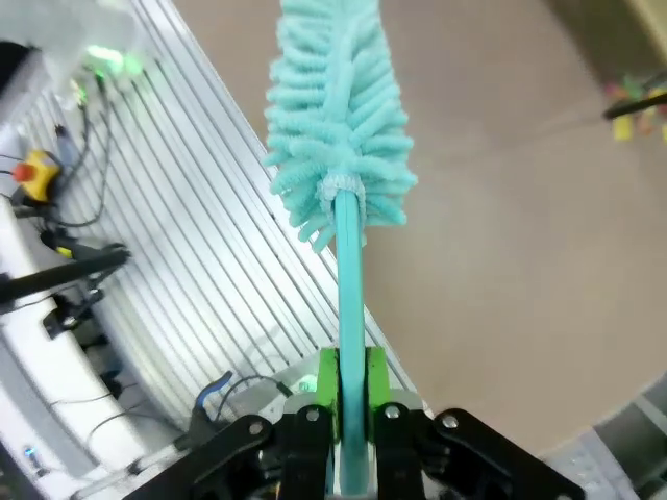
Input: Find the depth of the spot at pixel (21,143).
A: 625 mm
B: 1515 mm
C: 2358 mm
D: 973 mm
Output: A
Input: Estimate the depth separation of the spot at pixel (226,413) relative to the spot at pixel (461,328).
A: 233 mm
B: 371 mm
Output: A
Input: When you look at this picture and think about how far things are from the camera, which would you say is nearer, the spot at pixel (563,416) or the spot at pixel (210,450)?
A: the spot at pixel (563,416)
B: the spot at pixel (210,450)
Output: B
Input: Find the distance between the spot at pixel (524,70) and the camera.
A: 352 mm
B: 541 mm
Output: A
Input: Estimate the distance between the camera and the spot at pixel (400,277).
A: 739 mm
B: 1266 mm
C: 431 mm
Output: C
